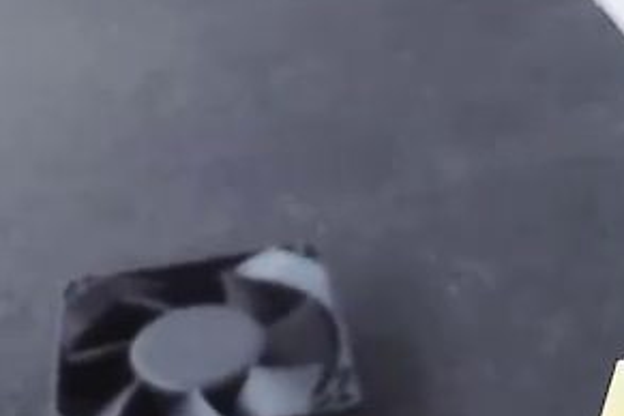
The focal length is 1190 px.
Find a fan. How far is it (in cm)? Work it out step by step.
Position in the image: (204, 382)
Edge pixels: (56, 403), (351, 357)
Size in the image = √((351 − 56)² + (403 − 357)²) = 299 px
Real size ≈ 9.2 cm
Depth = focal length × real size ÷ size in the image = 1190 × 9.2 ÷ 299 = 36.6 cm
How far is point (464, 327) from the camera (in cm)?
40.7
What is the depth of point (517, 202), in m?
0.468
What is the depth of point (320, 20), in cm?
65.4
